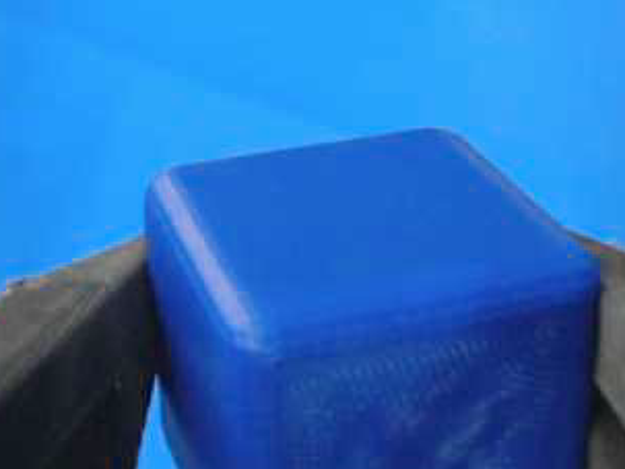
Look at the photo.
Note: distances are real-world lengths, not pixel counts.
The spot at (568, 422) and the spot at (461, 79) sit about 44.1 centimeters from each other.
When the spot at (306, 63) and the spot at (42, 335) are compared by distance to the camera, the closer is the spot at (42, 335).
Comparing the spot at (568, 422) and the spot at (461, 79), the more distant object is the spot at (461, 79).
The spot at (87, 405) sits 12.7 centimeters from the camera.
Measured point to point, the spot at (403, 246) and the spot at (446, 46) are 45.3 centimeters apart.
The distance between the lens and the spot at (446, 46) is 57.7 centimeters.
